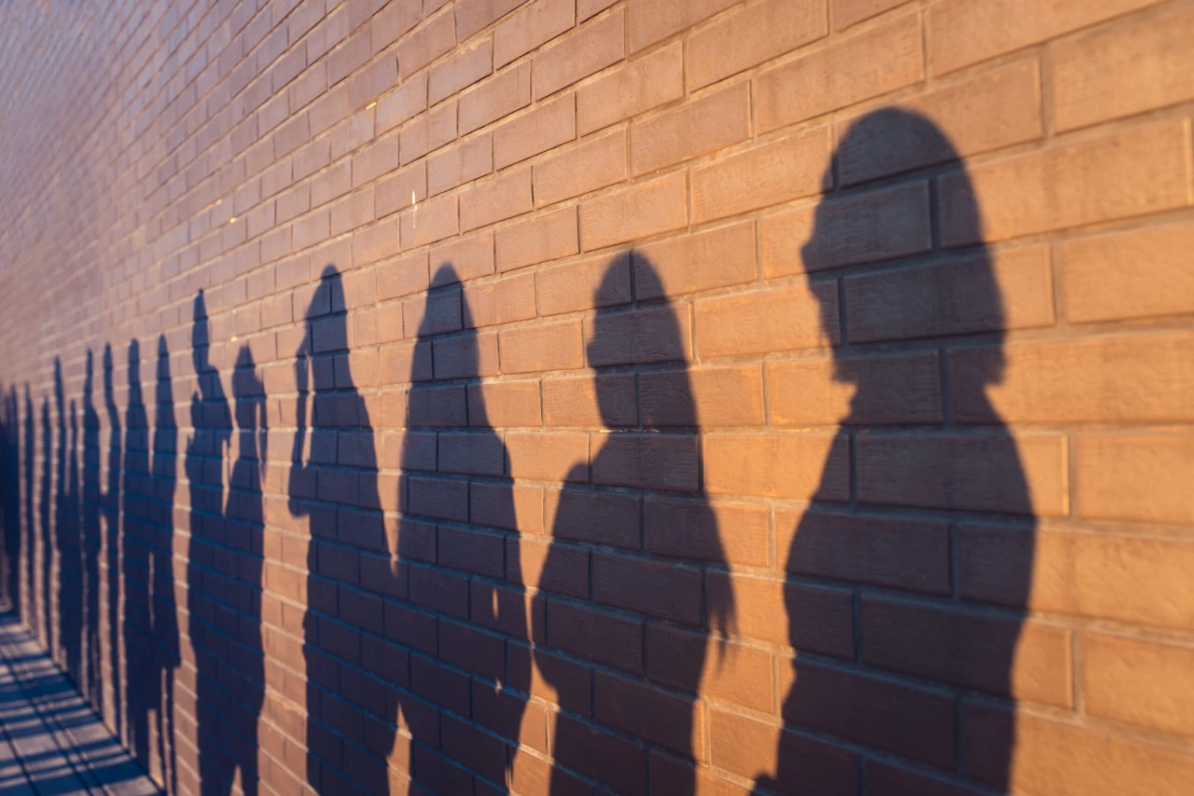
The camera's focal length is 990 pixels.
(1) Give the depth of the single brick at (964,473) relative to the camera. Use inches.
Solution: 31.7 in
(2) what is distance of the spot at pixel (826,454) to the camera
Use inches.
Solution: 35.2 in
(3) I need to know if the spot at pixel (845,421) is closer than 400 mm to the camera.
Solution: no
